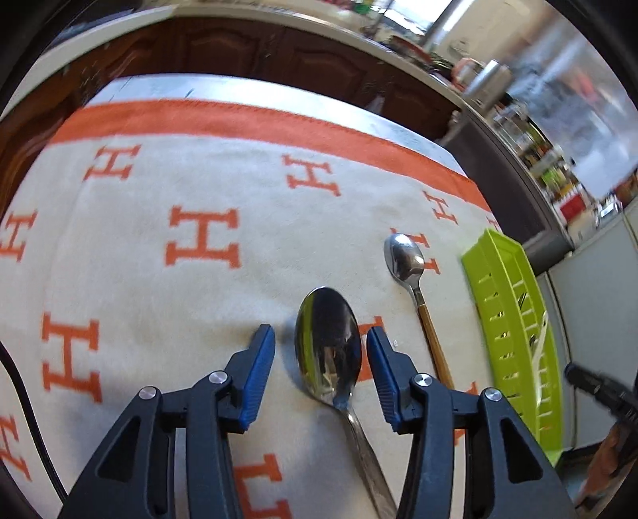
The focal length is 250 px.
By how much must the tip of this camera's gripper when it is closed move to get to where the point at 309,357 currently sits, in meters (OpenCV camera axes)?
(-0.004, 0.008, -0.016)

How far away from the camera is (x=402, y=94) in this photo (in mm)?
692

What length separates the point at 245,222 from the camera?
16.6 cm

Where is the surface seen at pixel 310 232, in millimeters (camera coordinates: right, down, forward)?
(-5, -30, 184)

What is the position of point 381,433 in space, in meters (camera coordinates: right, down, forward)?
(0.042, 0.106, 0.132)

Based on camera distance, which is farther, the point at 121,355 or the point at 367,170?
the point at 367,170

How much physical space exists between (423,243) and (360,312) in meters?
0.12

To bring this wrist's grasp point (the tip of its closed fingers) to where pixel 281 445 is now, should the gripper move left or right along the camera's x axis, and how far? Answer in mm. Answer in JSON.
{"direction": "left", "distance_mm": 20}

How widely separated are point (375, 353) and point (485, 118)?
1238 millimetres

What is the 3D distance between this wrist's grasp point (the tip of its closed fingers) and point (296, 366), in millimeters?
24

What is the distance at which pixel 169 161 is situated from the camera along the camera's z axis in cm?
16.4

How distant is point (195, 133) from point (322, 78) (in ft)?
2.25

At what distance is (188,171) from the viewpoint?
0.17 meters

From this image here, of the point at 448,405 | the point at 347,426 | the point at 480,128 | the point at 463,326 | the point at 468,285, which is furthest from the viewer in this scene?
the point at 480,128

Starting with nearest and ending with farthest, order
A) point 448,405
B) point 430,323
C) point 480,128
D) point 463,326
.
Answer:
1. point 448,405
2. point 430,323
3. point 463,326
4. point 480,128

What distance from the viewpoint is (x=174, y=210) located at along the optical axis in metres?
0.15

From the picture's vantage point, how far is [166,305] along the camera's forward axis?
4.76 inches

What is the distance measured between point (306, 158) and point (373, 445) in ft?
0.82

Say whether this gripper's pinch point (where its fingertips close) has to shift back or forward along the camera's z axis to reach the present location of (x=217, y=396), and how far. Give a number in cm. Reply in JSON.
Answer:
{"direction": "back", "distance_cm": 6.2}

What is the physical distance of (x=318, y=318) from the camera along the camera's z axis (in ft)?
0.40

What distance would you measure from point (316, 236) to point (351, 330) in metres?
0.09

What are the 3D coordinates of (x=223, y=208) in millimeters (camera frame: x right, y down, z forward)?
(-68, -46, 165)

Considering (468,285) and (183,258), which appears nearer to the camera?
(183,258)

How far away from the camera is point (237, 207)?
16.9cm

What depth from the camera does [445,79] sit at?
2.668 ft

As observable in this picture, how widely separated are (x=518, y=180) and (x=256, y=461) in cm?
88.4

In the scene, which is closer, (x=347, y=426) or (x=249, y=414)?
(x=249, y=414)
